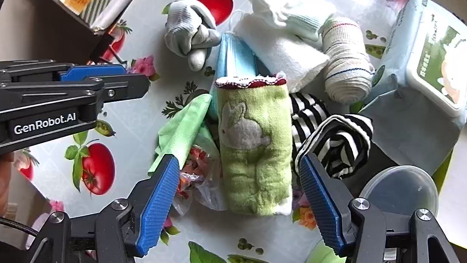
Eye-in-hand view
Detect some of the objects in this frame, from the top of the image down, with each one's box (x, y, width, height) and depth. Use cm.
- white sock: [234, 14, 95, 79]; 20.4 cm
- rolled white bandage: [321, 17, 54, 87]; 17.1 cm
- blue cloth: [209, 32, 48, 87]; 22.0 cm
- green rabbit sock: [216, 76, 76, 139]; 16.3 cm
- black white striped sock: [290, 93, 83, 85]; 16.2 cm
- light green cloth: [148, 94, 64, 80]; 19.5 cm

